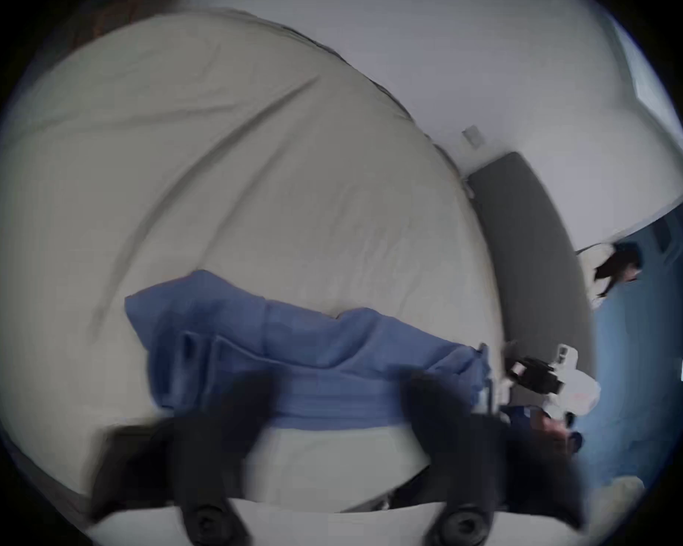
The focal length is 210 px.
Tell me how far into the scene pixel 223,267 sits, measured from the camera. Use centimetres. 16.1
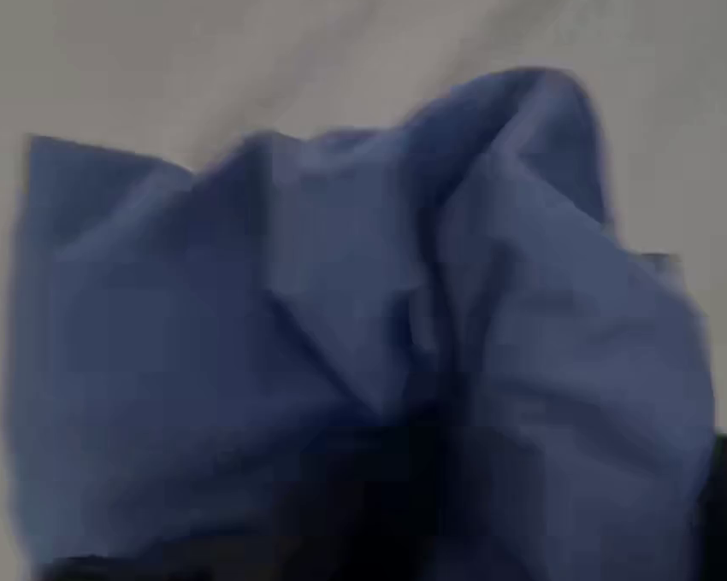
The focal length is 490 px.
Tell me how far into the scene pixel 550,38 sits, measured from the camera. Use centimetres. 16.3
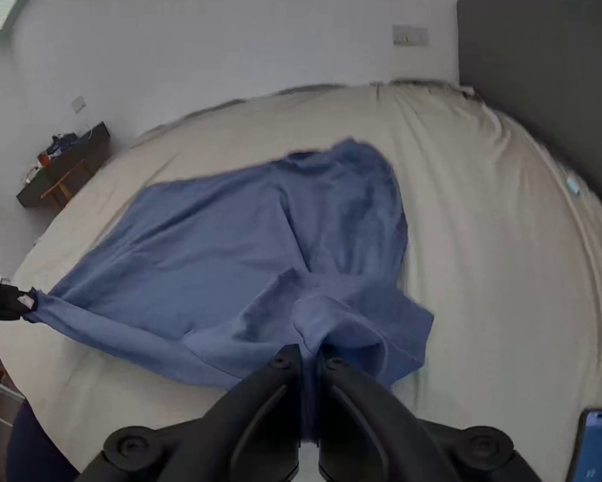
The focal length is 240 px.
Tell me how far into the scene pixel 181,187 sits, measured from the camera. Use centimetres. 51.9
